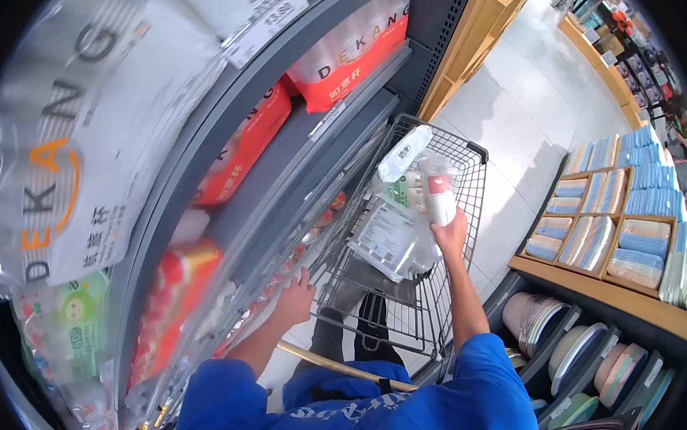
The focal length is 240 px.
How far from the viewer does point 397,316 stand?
1.185m

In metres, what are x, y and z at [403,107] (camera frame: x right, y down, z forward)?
(0.232, -0.416, 0.847)

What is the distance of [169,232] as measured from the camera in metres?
0.229

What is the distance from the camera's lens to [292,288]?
62.1cm

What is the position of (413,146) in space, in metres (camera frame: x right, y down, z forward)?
(0.235, -0.235, 0.777)

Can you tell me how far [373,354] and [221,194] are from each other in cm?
82.3

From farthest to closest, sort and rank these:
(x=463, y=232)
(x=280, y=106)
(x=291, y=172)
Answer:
(x=463, y=232) > (x=291, y=172) > (x=280, y=106)

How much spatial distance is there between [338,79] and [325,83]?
3.8 centimetres

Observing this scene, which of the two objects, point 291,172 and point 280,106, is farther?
point 291,172

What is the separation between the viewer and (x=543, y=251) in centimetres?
118.2

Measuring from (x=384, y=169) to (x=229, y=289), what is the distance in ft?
2.218

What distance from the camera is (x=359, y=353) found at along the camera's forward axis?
89.4 centimetres

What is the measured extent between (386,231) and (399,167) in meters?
0.248

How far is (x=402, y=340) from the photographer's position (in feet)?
3.640

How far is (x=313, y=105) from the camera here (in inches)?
18.61

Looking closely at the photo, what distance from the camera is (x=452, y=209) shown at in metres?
0.630

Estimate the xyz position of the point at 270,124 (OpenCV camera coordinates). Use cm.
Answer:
(-14.8, -18.7, 45.6)

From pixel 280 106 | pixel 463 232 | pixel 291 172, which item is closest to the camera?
pixel 280 106

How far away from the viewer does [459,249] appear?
0.601 m

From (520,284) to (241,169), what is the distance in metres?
1.667

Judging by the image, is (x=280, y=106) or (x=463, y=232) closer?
(x=280, y=106)

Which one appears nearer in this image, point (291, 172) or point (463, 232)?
point (291, 172)

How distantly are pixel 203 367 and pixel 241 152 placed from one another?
16.40 inches
